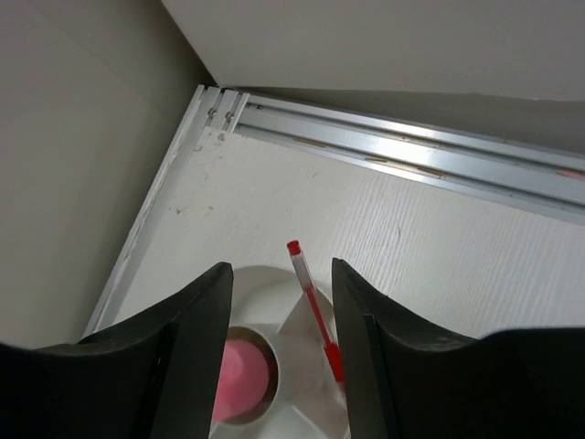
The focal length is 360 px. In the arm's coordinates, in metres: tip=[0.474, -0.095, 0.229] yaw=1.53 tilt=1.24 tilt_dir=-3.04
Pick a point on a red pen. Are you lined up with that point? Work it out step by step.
Red pen: at (313, 306)
Going straight down, the gripper lands at: (375, 310)
Offset right in the picture ≈ -0.023 m
Offset up in the picture ≈ -0.005 m
Picture right, in the arm's axes = (cos(yaw), sin(yaw)) = (cos(1.53), sin(1.53)) = (0.041, 0.999)
Picture up, in the arm's axes = (-sin(yaw), cos(yaw)) = (-0.999, 0.041)
Move = offset right × picture right + offset up × picture up = -0.023 × (0.041, 0.999) + (-0.005) × (-0.999, 0.041) = (0.004, -0.023) m
New position = tip + move = (0.474, -0.095) + (0.004, -0.023) = (0.478, -0.118) m
Length of the move = √(0.004² + (-0.023)²) = 0.023 m
Lined up (within 0.02 m)? 0.023 ≥ 0.02, so no
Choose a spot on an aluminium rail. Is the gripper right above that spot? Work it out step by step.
Aluminium rail: at (411, 152)
Going straight down, the gripper lands at: (375, 310)
Offset right in the picture ≈ 0.048 m
Offset up in the picture ≈ 0.154 m
Picture right, in the arm's axes = (cos(yaw), sin(yaw)) = (cos(1.53), sin(1.53)) = (0.041, 0.999)
Picture up, in the arm's axes = (-sin(yaw), cos(yaw)) = (-0.999, 0.041)
Move = offset right × picture right + offset up × picture up = 0.048 × (0.041, 0.999) + 0.154 × (-0.999, 0.041) = (-0.152, 0.054) m
New position = tip + move = (0.474, -0.095) + (-0.152, 0.054) = (0.322, -0.041) m
Length of the move = √((-0.152)² + 0.054²) = 0.161 m
Lined up (within 0.02 m)? 0.161 ≥ 0.02, so no
